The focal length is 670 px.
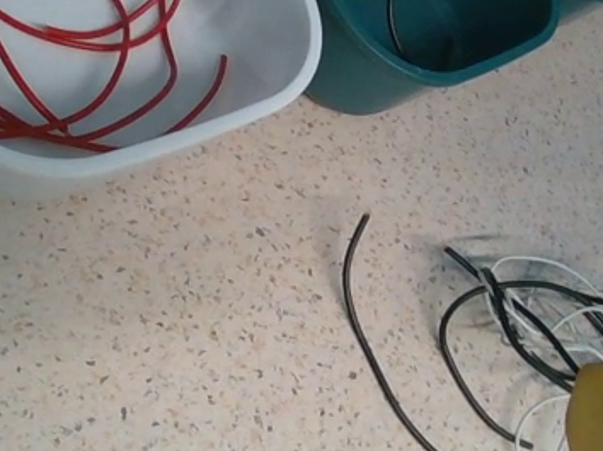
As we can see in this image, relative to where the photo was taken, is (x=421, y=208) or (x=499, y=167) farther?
(x=499, y=167)

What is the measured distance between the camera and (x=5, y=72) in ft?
0.83

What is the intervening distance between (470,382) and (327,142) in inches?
5.28

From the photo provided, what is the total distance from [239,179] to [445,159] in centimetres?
13.1

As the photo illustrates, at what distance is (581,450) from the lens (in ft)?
0.33

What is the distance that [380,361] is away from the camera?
31.2 centimetres

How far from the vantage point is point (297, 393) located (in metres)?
0.29

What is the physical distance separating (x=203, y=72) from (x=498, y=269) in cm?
18.9

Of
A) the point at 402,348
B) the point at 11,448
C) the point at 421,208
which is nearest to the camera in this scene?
the point at 11,448

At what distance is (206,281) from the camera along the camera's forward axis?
0.914 ft

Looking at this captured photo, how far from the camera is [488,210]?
38.0 centimetres

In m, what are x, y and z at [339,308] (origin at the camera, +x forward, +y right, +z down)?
(0.309, 0.017, 0.037)

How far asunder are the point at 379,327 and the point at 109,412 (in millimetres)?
130

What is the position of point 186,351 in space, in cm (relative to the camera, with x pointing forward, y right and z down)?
(26.5, -4.6, 4.9)

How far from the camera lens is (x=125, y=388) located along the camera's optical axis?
0.25 metres

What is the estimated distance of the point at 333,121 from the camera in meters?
0.34

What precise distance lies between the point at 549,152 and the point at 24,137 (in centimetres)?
31.5

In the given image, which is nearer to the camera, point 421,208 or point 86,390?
point 86,390

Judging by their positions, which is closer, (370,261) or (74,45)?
(74,45)

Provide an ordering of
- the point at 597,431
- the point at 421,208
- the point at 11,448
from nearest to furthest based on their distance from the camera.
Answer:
the point at 597,431 → the point at 11,448 → the point at 421,208

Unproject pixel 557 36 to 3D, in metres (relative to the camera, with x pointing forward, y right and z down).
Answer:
(0.474, 0.179, -0.133)

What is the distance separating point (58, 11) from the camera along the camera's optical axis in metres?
0.27

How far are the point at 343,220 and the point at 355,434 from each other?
0.315ft
